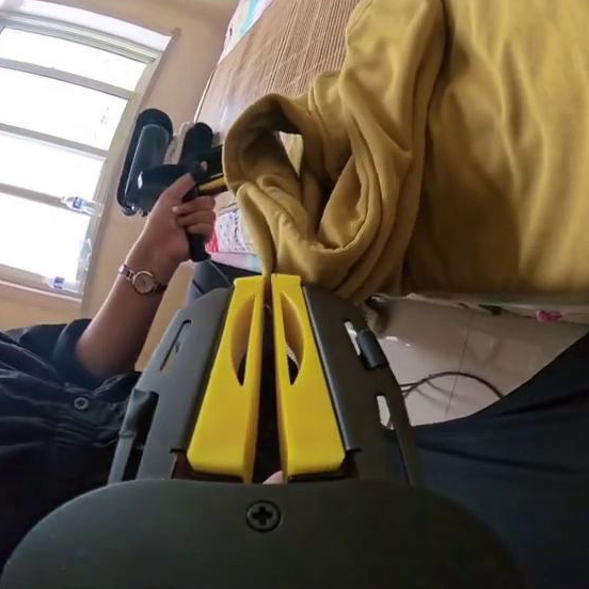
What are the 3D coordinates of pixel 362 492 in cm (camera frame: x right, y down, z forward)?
(1.4, 3.7, 4.9)

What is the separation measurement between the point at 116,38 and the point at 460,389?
2.863 meters

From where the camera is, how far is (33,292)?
141.6cm

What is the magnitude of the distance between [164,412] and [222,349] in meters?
0.025

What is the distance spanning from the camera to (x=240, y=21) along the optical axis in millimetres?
1073

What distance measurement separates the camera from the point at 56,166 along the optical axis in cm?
146.4

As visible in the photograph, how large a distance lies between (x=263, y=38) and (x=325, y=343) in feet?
3.283

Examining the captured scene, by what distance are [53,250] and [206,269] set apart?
1632 mm

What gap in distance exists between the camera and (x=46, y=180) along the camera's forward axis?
4.741 ft

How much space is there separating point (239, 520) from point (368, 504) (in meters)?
0.024

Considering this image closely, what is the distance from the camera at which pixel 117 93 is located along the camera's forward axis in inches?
62.05

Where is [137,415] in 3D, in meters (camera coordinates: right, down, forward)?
(-0.039, 0.031, 0.065)

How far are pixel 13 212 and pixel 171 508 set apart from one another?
229.7 cm

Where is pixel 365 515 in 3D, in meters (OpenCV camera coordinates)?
(0.014, 0.040, 0.045)

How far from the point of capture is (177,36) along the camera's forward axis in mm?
1523

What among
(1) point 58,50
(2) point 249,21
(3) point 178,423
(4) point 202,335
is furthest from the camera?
(1) point 58,50

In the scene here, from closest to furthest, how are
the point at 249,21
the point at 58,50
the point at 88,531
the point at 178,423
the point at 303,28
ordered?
the point at 88,531 < the point at 178,423 < the point at 303,28 < the point at 249,21 < the point at 58,50

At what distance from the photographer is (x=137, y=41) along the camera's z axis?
1.506 m

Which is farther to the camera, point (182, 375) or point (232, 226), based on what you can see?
point (232, 226)

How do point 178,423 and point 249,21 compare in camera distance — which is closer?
point 178,423

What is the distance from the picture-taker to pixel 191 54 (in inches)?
63.13

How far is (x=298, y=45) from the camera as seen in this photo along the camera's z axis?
1.624 ft
